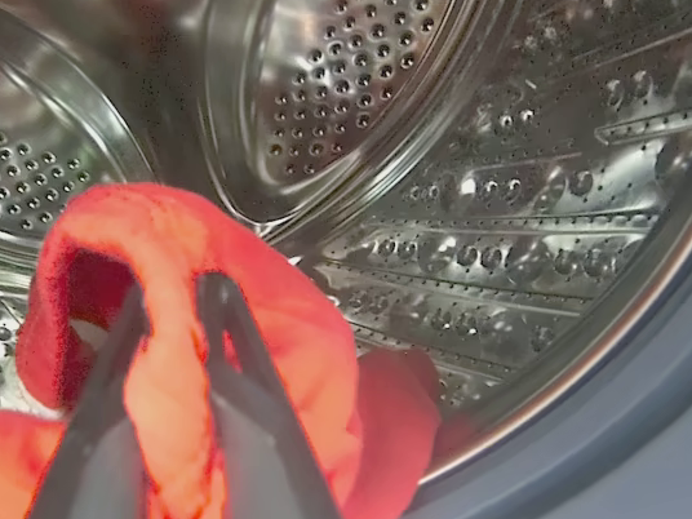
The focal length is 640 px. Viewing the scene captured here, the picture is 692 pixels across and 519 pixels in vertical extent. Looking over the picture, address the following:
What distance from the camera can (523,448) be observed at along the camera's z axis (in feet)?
0.84

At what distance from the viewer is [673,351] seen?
8.64 inches

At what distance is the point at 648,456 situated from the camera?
219mm

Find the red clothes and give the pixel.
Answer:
(111, 229)

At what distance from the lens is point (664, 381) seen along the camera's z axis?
21.9 cm

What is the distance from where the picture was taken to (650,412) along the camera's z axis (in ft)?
0.73

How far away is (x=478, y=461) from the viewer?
10.59 inches

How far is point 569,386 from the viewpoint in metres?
0.25
